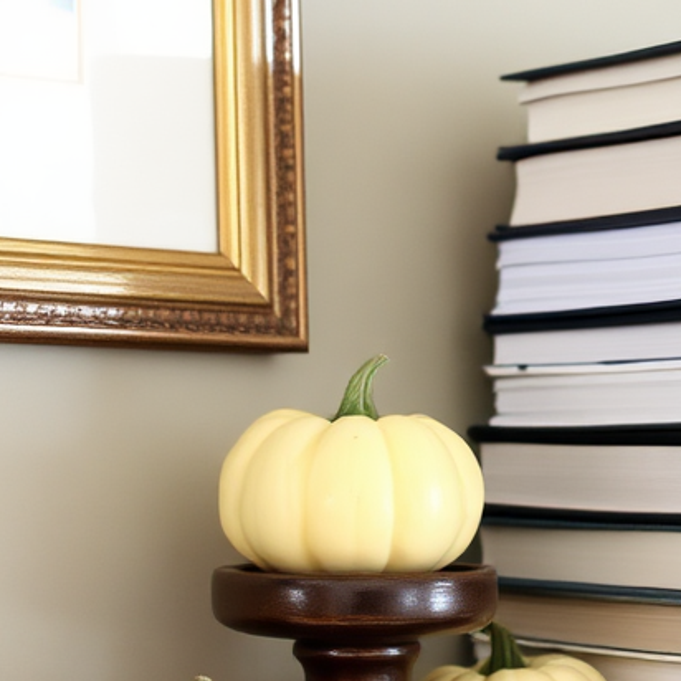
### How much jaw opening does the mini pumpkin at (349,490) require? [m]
About 0.090 meters across.

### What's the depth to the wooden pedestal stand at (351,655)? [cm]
Looks like 94.0 centimeters.

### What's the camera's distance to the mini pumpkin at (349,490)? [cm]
It's about 91.4 centimeters away.

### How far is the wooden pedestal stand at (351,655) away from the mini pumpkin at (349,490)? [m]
I get 0.063 meters.

